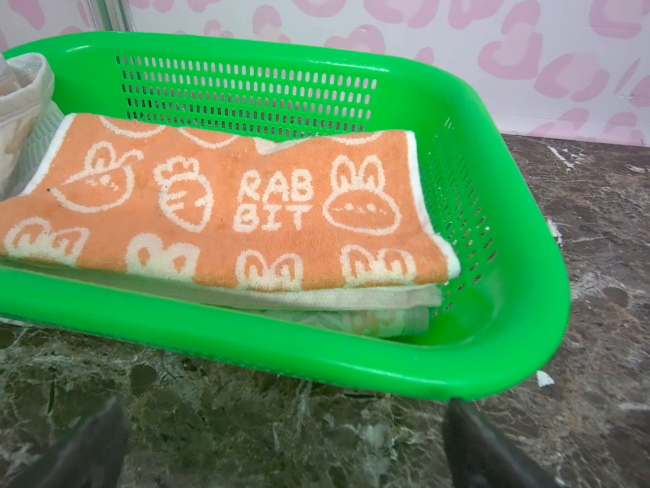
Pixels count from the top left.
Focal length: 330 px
Would pixel [527, 112] be more than 7 inches from the camera in this shot?
yes
need distance pixel [527, 112] to the green basket at [282, 357]
Round it. Write numbers in words.
eighteen inches
The green basket at [282, 357] closer than pixel [274, 204]?
yes
If I'm looking through this camera, how far away is pixel [376, 367]? Round it. Write numbers in words.
four inches
